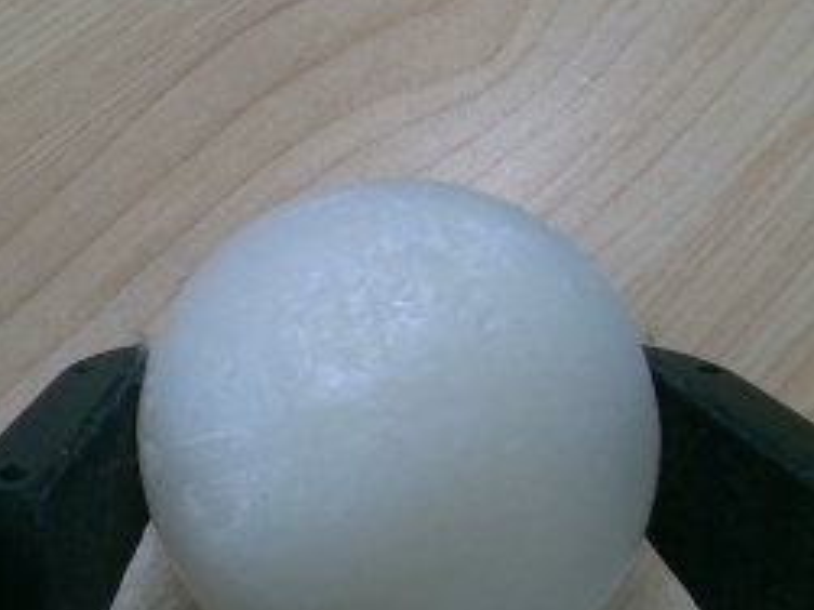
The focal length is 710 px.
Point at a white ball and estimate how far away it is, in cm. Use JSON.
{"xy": [400, 426], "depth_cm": 6.9}
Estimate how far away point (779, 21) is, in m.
0.133
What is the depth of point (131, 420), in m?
0.084
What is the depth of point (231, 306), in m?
0.076
